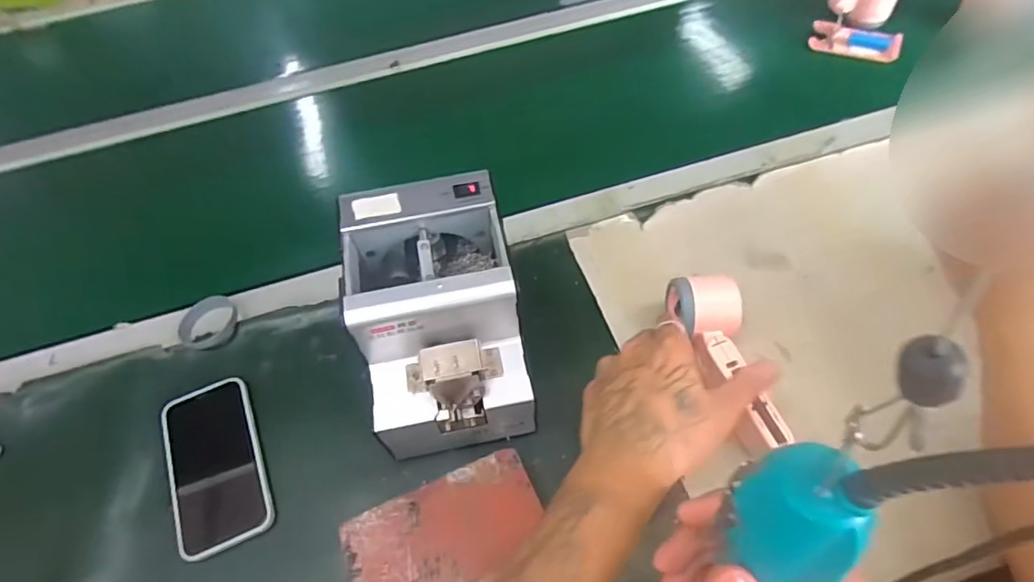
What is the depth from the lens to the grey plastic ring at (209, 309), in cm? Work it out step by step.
Edges: (178, 326), (237, 326)
True size across the line of sight ≈ 5.8 cm
Size in the image = 237 - 178 = 59 px
Focal length ≈ 560 px
Depth = focal length × true size / size in the image = 560 × 5.8 / 59 = 55.1 cm
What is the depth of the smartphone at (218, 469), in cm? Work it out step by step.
Edges: (198, 389), (231, 547)
True size across the line of sight ≈ 13.9 cm
Size in the image = √((231 - 198)² + (547 - 389)²) = 161 px
Depth = focal length × true size / size in the image = 560 × 13.9 / 161 = 48.3 cm
